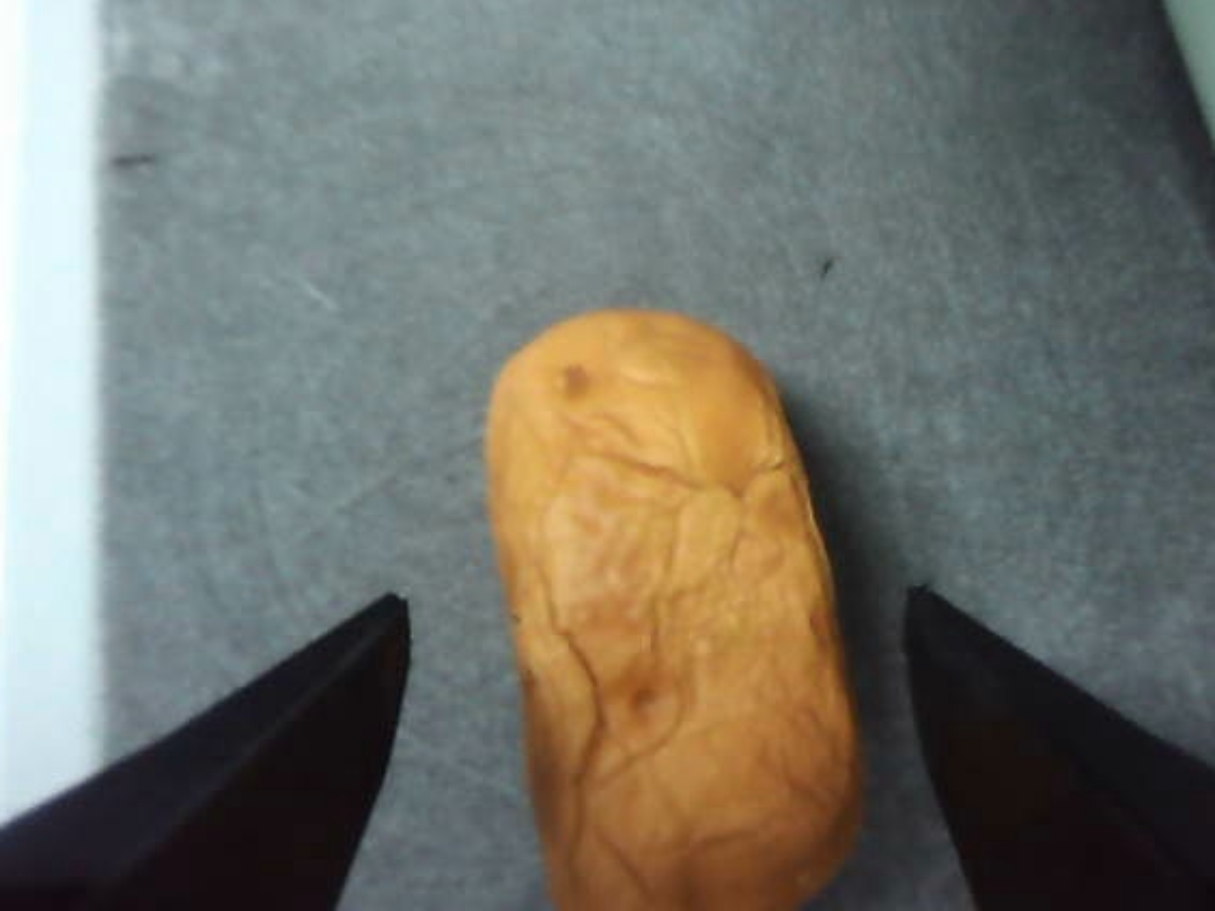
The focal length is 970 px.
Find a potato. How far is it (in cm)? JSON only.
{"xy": [692, 733], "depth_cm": 12.1}
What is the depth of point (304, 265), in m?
0.196
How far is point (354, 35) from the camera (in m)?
0.211
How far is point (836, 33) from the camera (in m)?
0.207
